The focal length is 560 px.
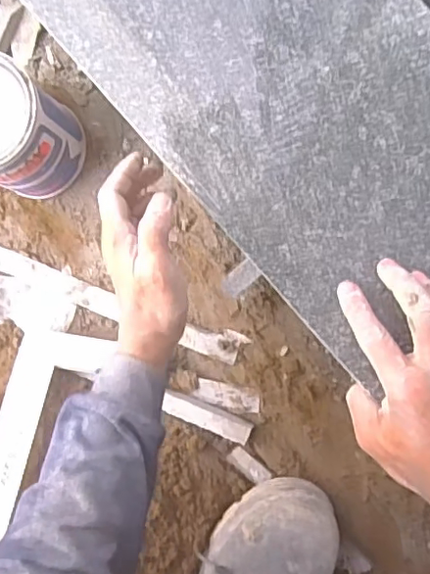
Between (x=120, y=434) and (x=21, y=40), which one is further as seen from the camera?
(x=21, y=40)

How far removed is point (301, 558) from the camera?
0.504 metres

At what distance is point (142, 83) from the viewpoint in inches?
16.90

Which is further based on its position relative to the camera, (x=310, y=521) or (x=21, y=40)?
(x=21, y=40)

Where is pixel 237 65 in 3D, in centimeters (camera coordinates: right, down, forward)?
(1.7, -16.6, 42.5)

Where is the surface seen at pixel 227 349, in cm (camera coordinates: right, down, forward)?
(1.2, 6.2, 55.9)

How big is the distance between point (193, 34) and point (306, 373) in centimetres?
31.3

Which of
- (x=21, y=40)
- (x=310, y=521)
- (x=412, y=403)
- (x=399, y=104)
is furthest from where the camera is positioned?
(x=21, y=40)

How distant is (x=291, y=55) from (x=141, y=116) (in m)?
0.120

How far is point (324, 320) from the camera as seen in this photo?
41.5 centimetres

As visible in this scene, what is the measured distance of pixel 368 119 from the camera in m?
0.417

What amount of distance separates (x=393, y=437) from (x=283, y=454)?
0.203m

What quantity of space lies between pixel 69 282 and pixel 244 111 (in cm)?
27.4

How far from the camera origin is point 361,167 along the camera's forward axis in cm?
41.6

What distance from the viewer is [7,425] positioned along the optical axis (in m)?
0.524

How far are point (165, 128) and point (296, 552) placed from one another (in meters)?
0.384

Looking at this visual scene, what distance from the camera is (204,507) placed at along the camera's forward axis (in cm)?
54.6

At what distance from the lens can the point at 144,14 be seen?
43.2 cm

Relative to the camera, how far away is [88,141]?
574 millimetres

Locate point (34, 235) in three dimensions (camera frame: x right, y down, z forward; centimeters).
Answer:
(-19.5, -5.6, 59.5)

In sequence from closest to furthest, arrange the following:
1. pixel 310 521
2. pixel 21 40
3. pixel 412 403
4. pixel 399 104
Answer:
pixel 412 403
pixel 399 104
pixel 310 521
pixel 21 40

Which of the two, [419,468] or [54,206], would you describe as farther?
[54,206]

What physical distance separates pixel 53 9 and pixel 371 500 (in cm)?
52.3
